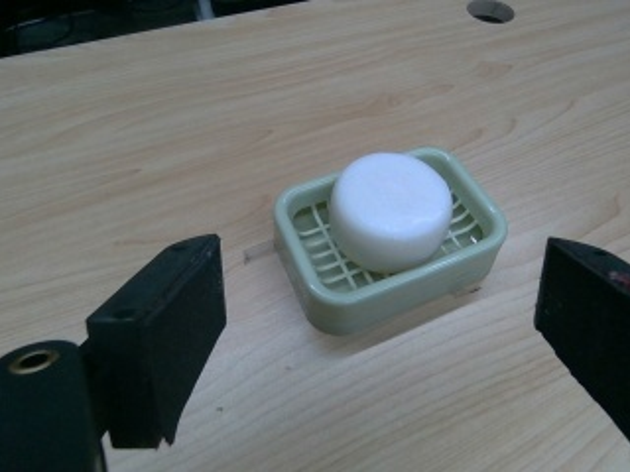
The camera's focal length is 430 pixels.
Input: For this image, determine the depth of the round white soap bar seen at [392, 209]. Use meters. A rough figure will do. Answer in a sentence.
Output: Measured from the camera, the round white soap bar seen at [392, 209] is 0.22 metres away.
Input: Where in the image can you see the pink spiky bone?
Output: I can't spot any pink spiky bone.
